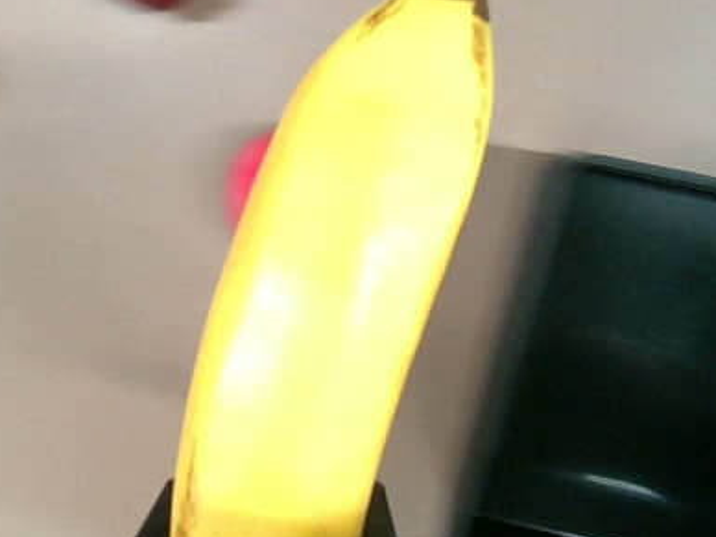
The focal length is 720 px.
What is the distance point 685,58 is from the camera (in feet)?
1.203

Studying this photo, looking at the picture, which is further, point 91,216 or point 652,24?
point 91,216

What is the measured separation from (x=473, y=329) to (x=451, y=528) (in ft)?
0.437

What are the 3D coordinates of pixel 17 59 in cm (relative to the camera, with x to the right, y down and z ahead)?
(-19.9, -12.2, 40.7)

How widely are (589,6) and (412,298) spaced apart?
30.3cm

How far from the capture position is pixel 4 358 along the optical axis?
458 millimetres

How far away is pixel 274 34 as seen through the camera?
0.387 meters

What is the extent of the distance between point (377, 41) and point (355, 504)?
0.253ft

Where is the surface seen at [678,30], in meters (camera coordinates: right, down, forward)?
(0.159, -0.118, 0.364)

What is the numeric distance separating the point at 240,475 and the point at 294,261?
0.119 feet

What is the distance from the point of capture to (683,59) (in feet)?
1.205

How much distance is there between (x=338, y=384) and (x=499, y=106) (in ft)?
0.976

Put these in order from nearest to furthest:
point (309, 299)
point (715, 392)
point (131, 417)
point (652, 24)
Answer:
point (309, 299) → point (652, 24) → point (715, 392) → point (131, 417)

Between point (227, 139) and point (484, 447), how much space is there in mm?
237

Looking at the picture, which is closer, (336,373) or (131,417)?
(336,373)

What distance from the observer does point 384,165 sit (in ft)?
0.367

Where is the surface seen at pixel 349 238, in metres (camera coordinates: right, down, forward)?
(-0.001, -0.005, 0.112)

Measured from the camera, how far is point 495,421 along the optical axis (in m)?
0.428

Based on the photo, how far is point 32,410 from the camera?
0.466 metres

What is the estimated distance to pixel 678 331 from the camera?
0.402 metres

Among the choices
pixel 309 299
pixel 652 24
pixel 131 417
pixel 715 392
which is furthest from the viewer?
pixel 131 417

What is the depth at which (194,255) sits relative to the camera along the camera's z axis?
424 mm
